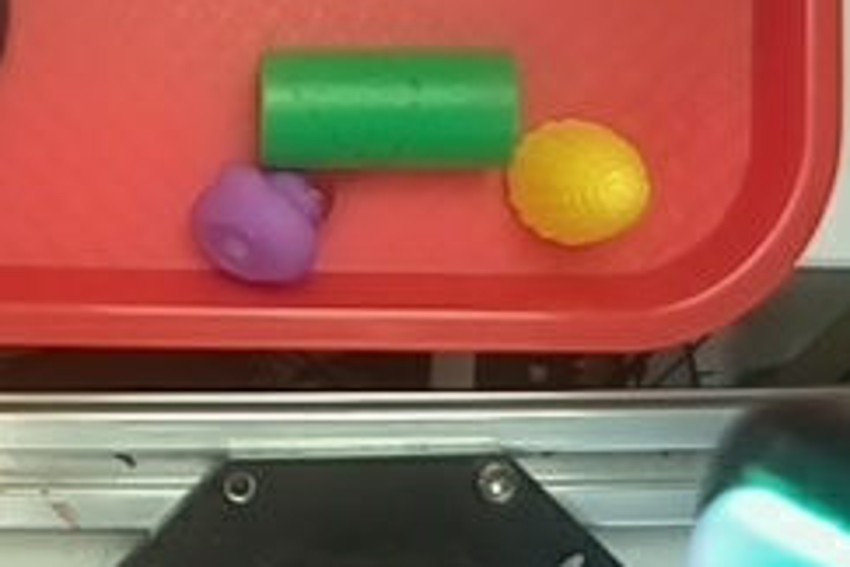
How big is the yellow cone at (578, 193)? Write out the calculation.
Physical size ≈ 3.1 cm
Edges: (578, 120), (578, 246)
Size in the image = 246 − 120 = 126 px
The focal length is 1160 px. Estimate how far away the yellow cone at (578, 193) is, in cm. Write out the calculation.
Distance from the camera = focal length × physical size / size in the image = 1160 × 3.1 / 126 = 28.5 cm
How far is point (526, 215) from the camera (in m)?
0.293
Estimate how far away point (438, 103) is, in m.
0.272
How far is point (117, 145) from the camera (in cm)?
30.0
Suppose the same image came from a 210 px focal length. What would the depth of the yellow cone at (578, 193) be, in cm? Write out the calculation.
Distance from the camera = focal length × physical size / size in the image = 210 × 3.1 / 126 = 5.2 cm
